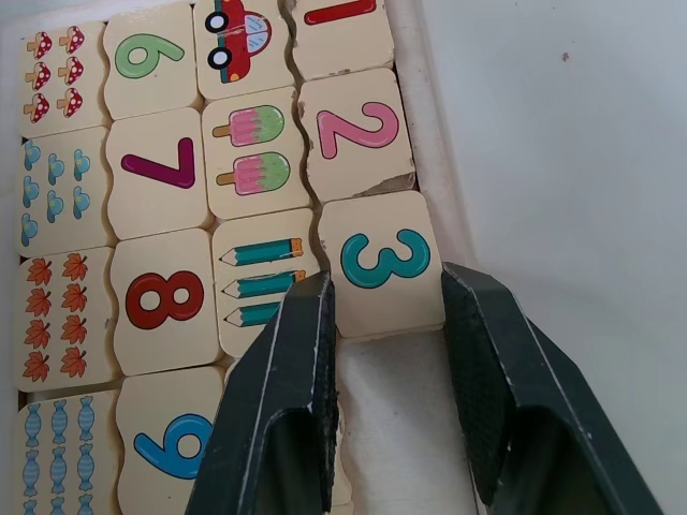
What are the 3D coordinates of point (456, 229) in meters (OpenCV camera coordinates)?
(0.029, -0.006, 0.108)

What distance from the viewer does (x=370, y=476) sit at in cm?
9.9

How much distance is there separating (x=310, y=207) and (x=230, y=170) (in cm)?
2.5

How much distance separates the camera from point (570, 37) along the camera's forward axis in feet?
0.393

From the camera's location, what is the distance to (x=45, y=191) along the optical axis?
0.392ft

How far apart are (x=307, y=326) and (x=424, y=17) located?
0.100 metres

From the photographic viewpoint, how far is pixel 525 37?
4.75 inches

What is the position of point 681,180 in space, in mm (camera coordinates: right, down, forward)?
(90, -19, 110)

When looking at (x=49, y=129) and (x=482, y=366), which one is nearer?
(x=482, y=366)

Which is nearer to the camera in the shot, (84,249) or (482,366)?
(482,366)

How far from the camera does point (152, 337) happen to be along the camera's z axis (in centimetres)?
10.8

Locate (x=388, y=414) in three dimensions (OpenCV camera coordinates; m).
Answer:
(0.011, 0.039, 0.101)

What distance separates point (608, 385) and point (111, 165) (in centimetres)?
14.4

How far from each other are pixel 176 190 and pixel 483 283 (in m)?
0.083

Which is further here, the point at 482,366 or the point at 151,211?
the point at 151,211

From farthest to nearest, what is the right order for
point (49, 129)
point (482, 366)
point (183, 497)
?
point (49, 129), point (183, 497), point (482, 366)

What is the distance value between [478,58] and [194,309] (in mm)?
106

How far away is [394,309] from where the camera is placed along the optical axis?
0.100m

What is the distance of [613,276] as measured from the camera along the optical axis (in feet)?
0.349

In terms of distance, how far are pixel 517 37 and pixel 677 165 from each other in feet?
0.185

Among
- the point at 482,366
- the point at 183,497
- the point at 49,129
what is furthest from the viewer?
the point at 49,129

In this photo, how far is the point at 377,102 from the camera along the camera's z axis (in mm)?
114

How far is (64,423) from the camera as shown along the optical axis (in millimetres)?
106
